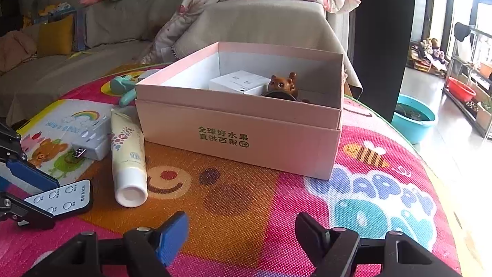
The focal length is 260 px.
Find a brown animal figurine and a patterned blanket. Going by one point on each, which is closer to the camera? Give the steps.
Brown animal figurine: pixel (278, 83), depth ≈ 31.0 cm
Patterned blanket: pixel (241, 209), depth ≈ 19.2 cm
Depths: 19.2 < 31.0
Closer to the camera: patterned blanket
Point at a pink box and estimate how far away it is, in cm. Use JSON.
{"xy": [266, 132], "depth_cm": 20.8}
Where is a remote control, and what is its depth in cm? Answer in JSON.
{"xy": [73, 197], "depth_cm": 18.6}
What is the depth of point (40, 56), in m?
1.306
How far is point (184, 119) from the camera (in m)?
0.232
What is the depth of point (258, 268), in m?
0.150
